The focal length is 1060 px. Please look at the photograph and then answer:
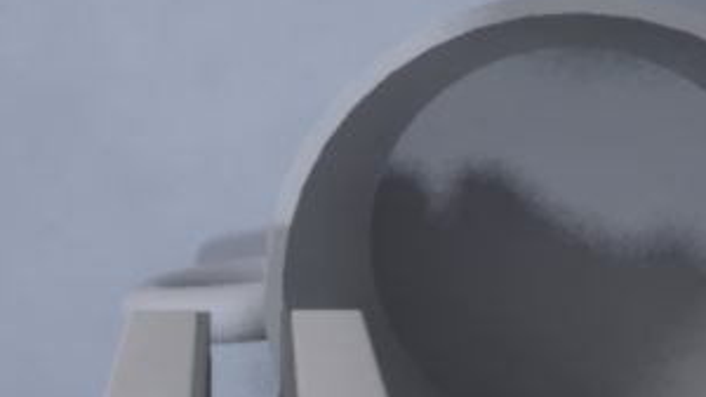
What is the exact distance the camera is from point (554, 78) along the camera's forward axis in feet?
0.731

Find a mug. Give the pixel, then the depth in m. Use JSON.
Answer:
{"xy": [601, 278], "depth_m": 0.224}

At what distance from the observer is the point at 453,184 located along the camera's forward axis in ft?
0.750

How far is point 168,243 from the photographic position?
0.246 meters

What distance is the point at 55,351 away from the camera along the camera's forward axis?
0.833 feet

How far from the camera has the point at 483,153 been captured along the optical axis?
22.7 cm

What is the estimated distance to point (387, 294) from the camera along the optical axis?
23.3 cm
